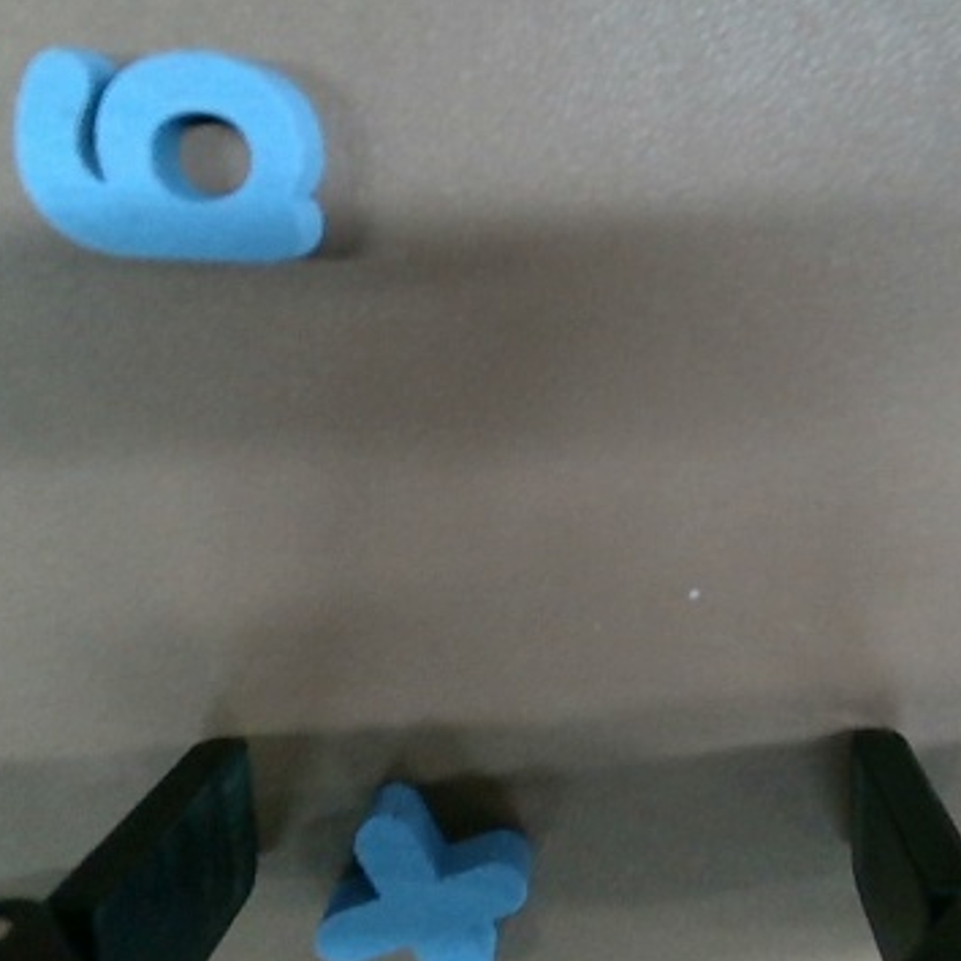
Guess how far the blue cross at pixel [427, 883] is from the lens. A rough figure will do. -> Around 14 centimetres.
left or right to line up w/ the blue cross at pixel [427, 883]? -> It's left for the blue cross at pixel [427, 883].
